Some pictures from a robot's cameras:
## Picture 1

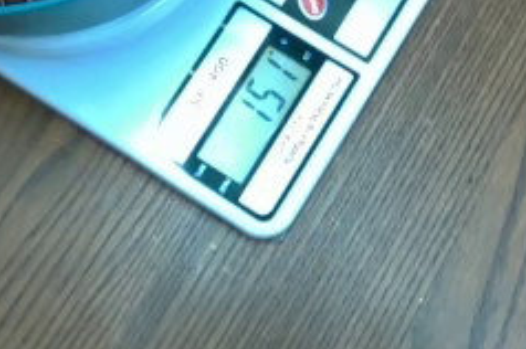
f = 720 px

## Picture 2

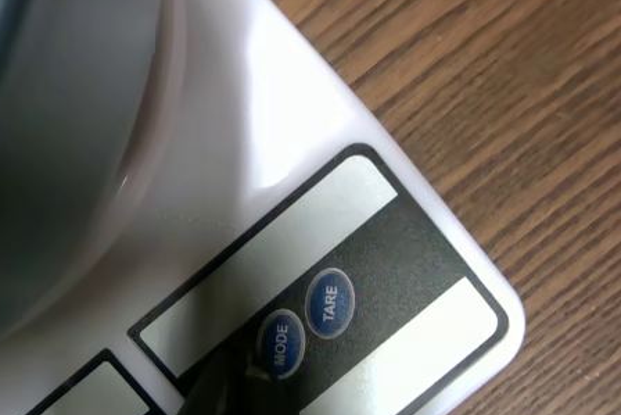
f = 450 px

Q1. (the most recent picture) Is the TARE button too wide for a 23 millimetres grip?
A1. No.

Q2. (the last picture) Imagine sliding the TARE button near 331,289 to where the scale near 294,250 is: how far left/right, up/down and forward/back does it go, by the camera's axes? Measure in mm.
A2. left 8, then up 9, then back 0

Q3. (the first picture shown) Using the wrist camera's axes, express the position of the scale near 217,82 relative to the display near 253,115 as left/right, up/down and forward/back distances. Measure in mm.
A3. left 13, then up 13, then forward 3

